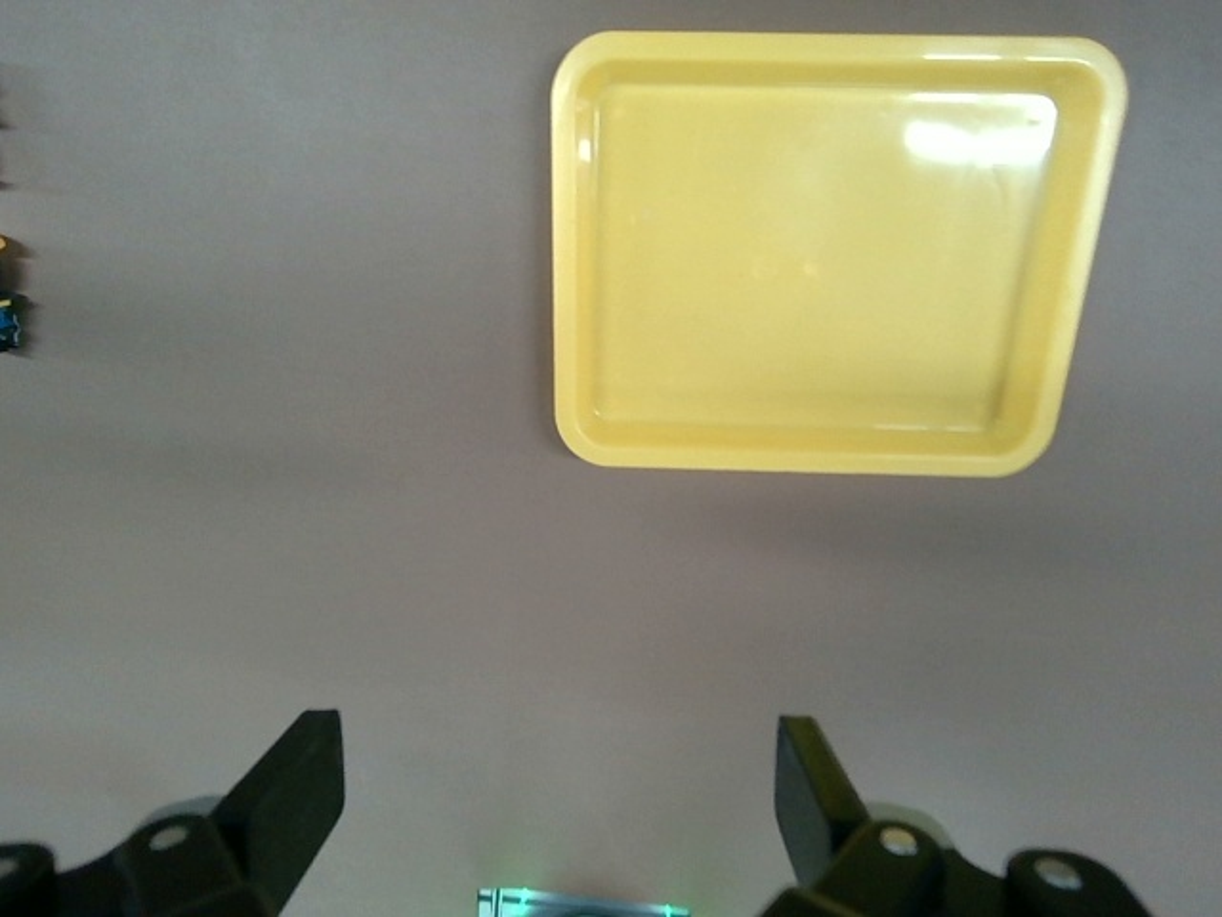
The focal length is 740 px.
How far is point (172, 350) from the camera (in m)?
0.516
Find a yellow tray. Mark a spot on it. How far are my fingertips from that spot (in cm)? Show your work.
Where the fingertips would meet: pixel (567, 730), depth: about 16.4 cm
Yellow tray: pixel (825, 237), depth: about 47.8 cm
Forward = object depth - fingertip depth = 47.8 - 16.4 = 31.4 cm
Right of the fingertips: about 14.7 cm
Down from the fingertips: about -20.5 cm
Total distance = sqrt(forward^2 + right^2 + down^2) = sqrt(31.4^2 + 14.7^2 + (-20.5)^2) = 40.3 cm
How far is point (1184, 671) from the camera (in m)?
0.568
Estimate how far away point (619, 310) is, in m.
0.498
